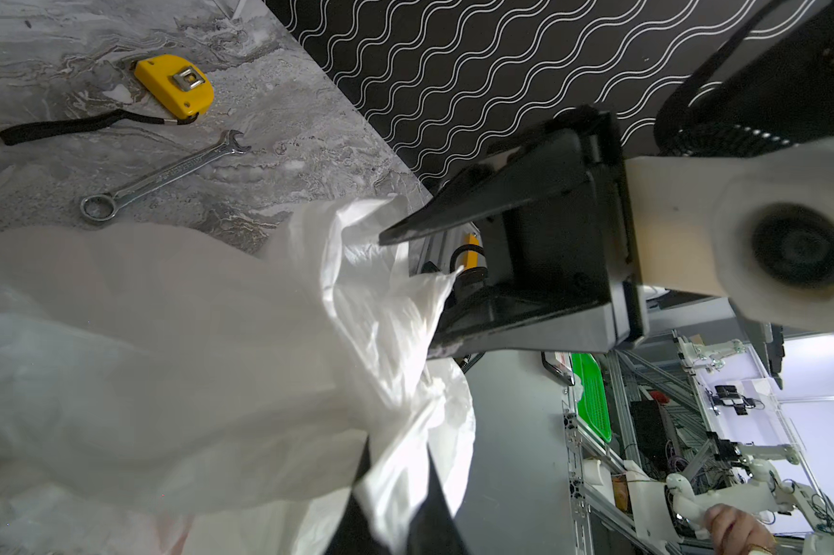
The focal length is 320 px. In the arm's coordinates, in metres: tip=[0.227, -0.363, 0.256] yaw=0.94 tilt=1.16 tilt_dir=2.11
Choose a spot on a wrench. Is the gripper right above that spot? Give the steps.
Wrench: at (98, 203)
Spot straight below the gripper: (184, 452)
Gap right in the picture: about -0.115 m
Gap up in the picture: about 0.165 m
Picture right, in the arm's axes = (cos(yaw), sin(yaw)) = (cos(0.94), sin(0.94)) = (0.590, 0.808)
Picture up, in the arm's axes = (-sin(yaw), cos(yaw)) = (-0.808, 0.590)
Move = gap right * picture right + gap up * picture up = -0.115 * (0.590, 0.808) + 0.165 * (-0.808, 0.590) = (-0.201, 0.004) m
Target = tip + move = (0.227, -0.363) + (-0.201, 0.004) = (0.026, -0.359) m
Distance to move = sqrt((-0.201)^2 + 0.004^2) = 0.201 m
Lined up (within 0.02 m)? 0.201 >= 0.02, so no
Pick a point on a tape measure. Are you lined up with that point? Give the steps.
Tape measure: at (168, 74)
Spot straight below the gripper: (184, 452)
Gap right in the picture: about -0.114 m
Gap up in the picture: about 0.305 m
Picture right, in the arm's axes = (cos(yaw), sin(yaw)) = (cos(0.94), sin(0.94)) = (0.590, 0.808)
Picture up, in the arm's axes = (-sin(yaw), cos(yaw)) = (-0.808, 0.590)
Move = gap right * picture right + gap up * picture up = -0.114 * (0.590, 0.808) + 0.305 * (-0.808, 0.590) = (-0.314, 0.088) m
Target = tip + move = (0.227, -0.363) + (-0.314, 0.088) = (-0.087, -0.275) m
Distance to move = sqrt((-0.314)^2 + 0.088^2) = 0.326 m
Lined up (within 0.02 m)? 0.326 >= 0.02, so no
